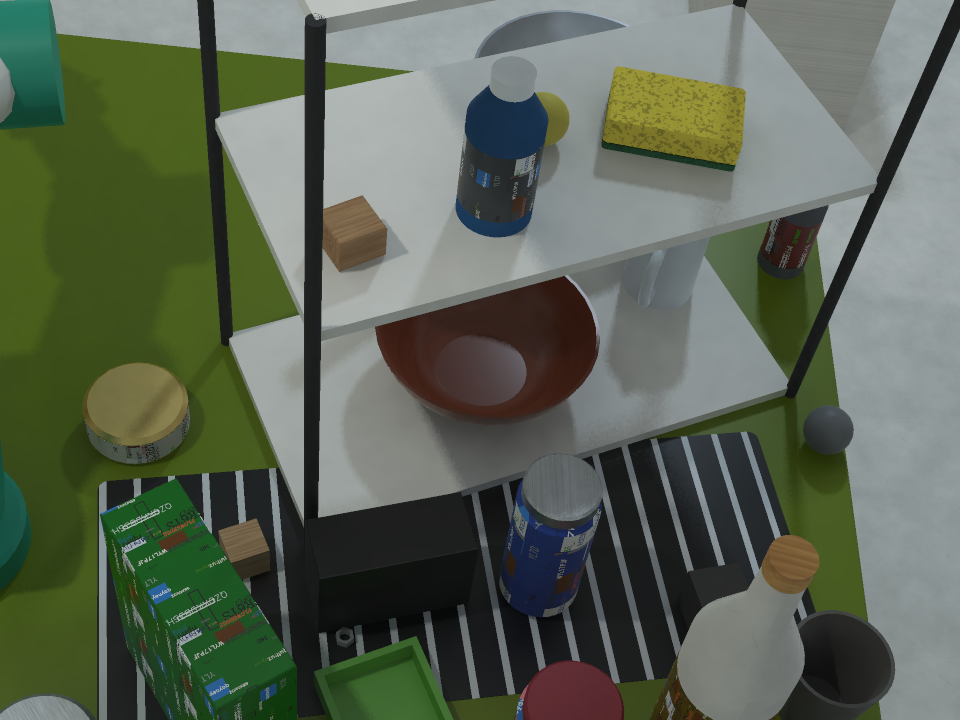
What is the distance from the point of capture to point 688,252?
1281mm

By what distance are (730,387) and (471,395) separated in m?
0.234

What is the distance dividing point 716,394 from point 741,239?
208 mm

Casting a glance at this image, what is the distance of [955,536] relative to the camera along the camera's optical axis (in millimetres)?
1973

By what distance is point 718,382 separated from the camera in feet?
4.242

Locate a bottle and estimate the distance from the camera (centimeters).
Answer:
[502,151], 95.7 centimeters

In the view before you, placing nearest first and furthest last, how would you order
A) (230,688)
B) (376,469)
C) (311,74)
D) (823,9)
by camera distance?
(311,74), (230,688), (376,469), (823,9)

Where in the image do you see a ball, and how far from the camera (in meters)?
[828,430], 1.238 meters

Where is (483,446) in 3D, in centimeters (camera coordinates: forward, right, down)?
(122.5, 0.3, 7.3)

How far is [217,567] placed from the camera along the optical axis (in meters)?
0.927

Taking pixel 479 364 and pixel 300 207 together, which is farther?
pixel 479 364

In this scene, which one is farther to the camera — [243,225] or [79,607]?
[243,225]

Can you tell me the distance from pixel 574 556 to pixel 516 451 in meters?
0.174

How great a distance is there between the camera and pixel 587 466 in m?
1.057

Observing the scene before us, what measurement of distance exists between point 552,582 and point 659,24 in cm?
46.2

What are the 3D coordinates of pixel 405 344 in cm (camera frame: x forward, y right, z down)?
(125.9, -6.5, -1.3)

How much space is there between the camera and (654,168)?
3.547ft

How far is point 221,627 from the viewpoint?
901 mm

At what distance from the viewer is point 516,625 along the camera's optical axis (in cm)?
113.6
